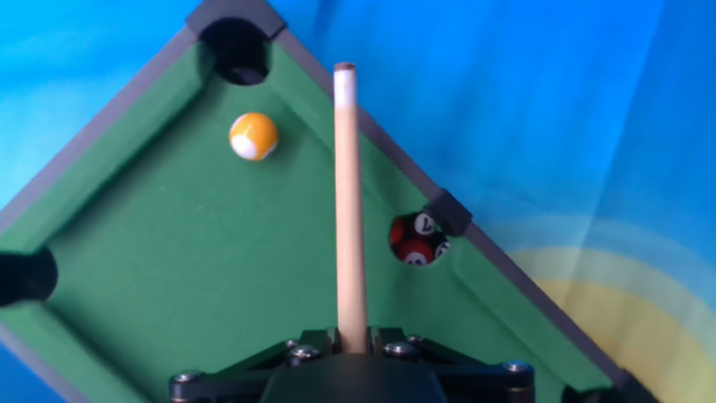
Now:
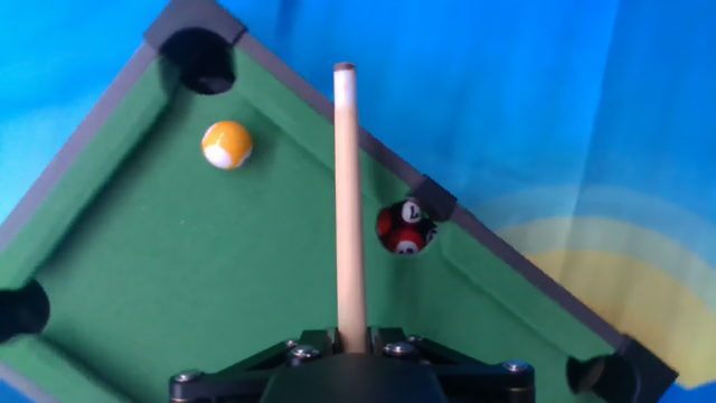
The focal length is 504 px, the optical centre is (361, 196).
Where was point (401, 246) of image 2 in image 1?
[410, 257]
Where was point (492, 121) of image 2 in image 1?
[506, 164]
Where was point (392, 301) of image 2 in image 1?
[394, 313]
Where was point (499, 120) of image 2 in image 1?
[512, 164]
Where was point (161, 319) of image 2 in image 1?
[164, 298]
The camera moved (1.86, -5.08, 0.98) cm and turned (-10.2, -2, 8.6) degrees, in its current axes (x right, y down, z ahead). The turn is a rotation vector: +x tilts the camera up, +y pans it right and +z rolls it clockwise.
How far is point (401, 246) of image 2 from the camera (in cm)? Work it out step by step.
In image 1: (410, 257)
Lens distortion: small
Without the rotation = (410, 257) rotated by (10.2, 2, -8.6) degrees = (429, 158)
Parallax in y = 158 - 246 = -88 px
Pixels from centre = 158 - 196 = -38 px
Depth = (focal length * move down - pixels from centre * move ahead) / parallax = (504 * (-5.08) - (-38) * 0.98) / (-88) = (-2560.32 - (-37.24)) / (-88) = -2523.08 / (-88) = 28.7 cm
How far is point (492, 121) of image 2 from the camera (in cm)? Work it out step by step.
In image 1: (506, 164)
Lens distortion: small
Without the rotation = (506, 164) rotated by (10.2, 2, -8.6) degrees = (517, 47)
Parallax in y = 47 - 121 = -74 px
Pixels from centre = 47 - 196 = -149 px
Depth = (focal length * move down - pixels from centre * move ahead) / parallax = (504 * (-5.08) - (-149) * 0.98) / (-74) = (-2560.32 - (-146.02)) / (-74) = -2414.3 / (-74) = 32.6 cm
